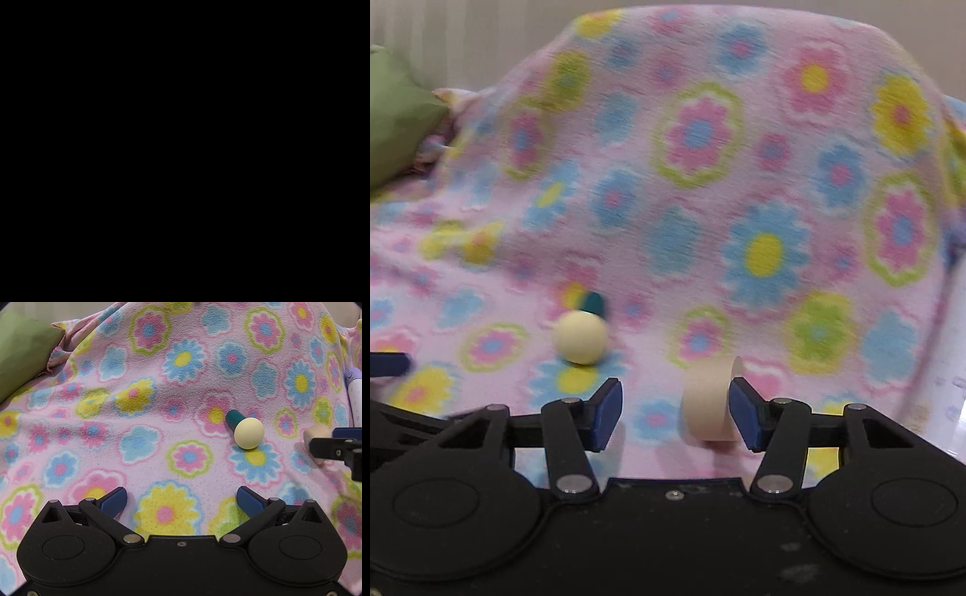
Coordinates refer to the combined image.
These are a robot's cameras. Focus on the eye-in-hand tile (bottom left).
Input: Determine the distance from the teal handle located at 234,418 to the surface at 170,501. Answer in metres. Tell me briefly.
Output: 0.126 m
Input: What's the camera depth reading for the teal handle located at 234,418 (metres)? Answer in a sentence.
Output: It's 0.198 m away.
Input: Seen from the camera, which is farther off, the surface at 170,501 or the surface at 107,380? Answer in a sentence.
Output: The surface at 107,380 is further.
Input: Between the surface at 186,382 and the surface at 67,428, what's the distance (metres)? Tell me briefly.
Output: ~0.171 m
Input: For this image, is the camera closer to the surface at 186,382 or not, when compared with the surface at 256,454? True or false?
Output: False.
